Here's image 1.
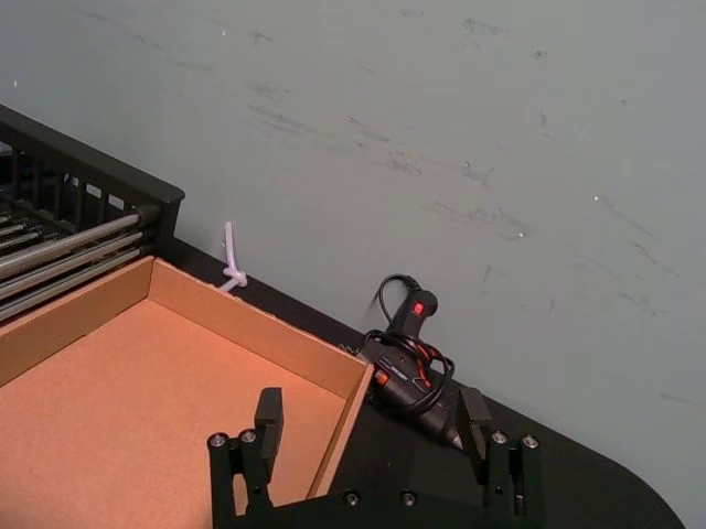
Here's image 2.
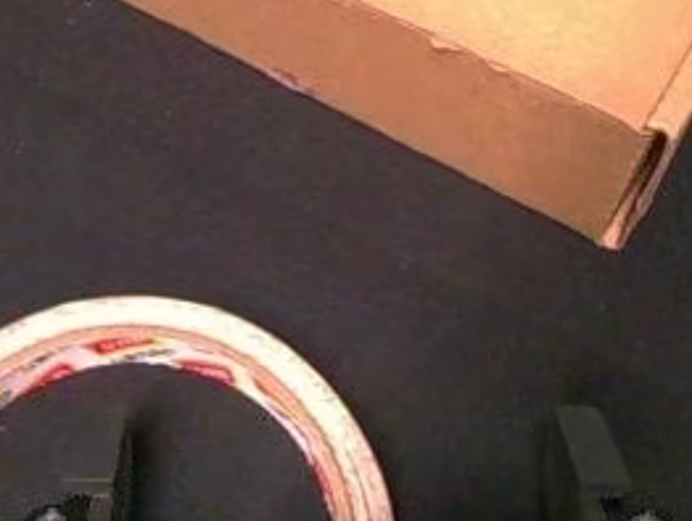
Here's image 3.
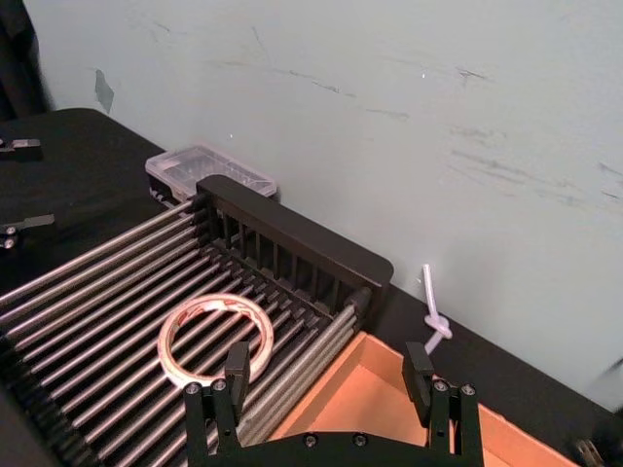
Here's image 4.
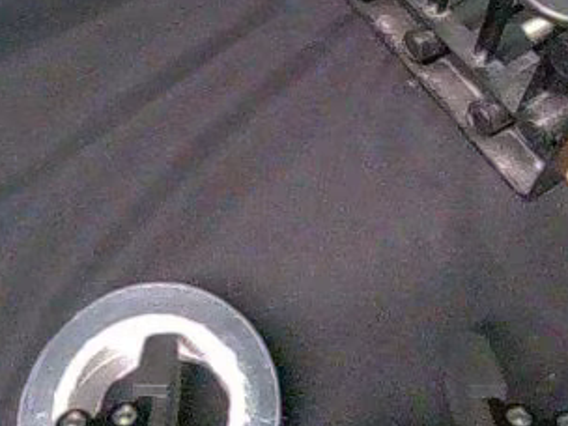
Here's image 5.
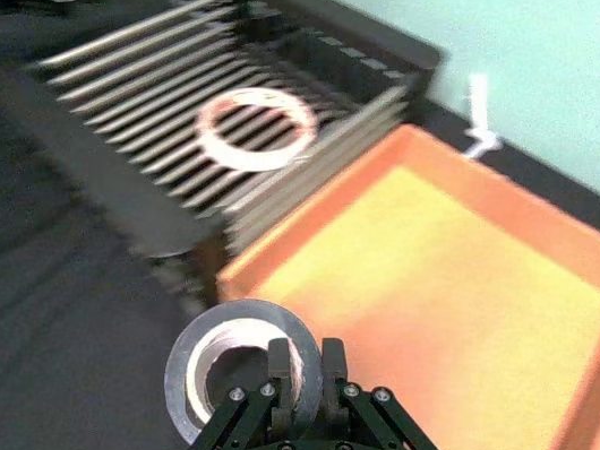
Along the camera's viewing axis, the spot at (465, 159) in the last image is 33 cm out.
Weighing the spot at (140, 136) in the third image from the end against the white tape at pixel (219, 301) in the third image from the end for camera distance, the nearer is the white tape at pixel (219, 301) in the third image from the end.
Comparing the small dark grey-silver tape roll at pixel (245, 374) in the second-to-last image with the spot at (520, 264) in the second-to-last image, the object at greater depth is the spot at (520, 264) in the second-to-last image.
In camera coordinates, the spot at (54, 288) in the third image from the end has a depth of 30 cm.
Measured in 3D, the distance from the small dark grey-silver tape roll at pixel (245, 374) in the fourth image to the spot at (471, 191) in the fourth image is 9 cm.
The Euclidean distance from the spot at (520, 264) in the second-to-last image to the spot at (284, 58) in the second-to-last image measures 10 cm.
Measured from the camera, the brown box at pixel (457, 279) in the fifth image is 31 cm away.
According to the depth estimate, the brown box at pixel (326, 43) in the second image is 21 cm from the camera.
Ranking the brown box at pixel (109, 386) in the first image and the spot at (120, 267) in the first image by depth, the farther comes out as the spot at (120, 267) in the first image.
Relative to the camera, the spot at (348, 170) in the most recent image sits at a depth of 31 cm.
